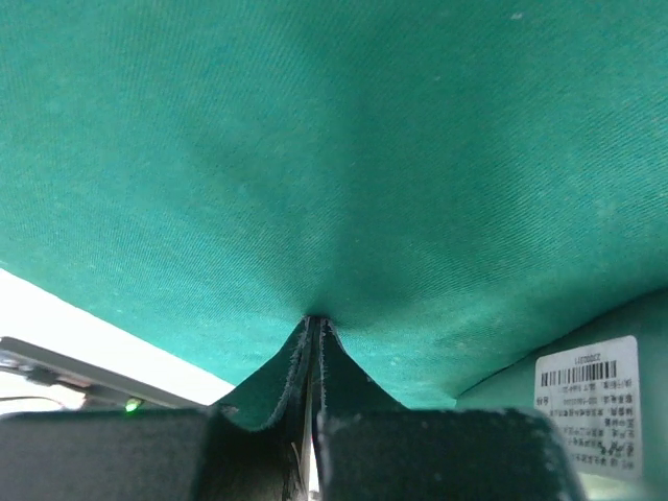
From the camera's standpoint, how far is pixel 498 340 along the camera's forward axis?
136 millimetres

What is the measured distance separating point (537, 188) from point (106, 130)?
0.299 feet

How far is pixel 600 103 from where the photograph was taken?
0.217 feet

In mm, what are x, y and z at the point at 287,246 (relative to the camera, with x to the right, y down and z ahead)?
(-15, -2, 112)

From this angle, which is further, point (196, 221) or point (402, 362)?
point (402, 362)

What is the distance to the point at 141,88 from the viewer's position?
0.248 feet

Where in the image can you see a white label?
(587,405)

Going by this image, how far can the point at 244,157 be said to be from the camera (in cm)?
8.7

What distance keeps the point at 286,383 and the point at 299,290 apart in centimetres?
4.8

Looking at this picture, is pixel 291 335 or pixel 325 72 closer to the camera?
pixel 325 72

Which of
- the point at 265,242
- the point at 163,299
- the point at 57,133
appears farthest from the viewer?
the point at 163,299

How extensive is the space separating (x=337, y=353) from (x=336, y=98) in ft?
0.205

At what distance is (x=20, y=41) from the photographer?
71 millimetres

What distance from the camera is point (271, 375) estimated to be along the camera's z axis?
0.091m

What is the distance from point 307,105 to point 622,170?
6.0 centimetres

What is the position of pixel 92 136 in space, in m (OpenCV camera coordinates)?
(-0.055, -0.026, 0.088)

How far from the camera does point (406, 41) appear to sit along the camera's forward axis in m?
0.062

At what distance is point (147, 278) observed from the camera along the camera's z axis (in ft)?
0.461
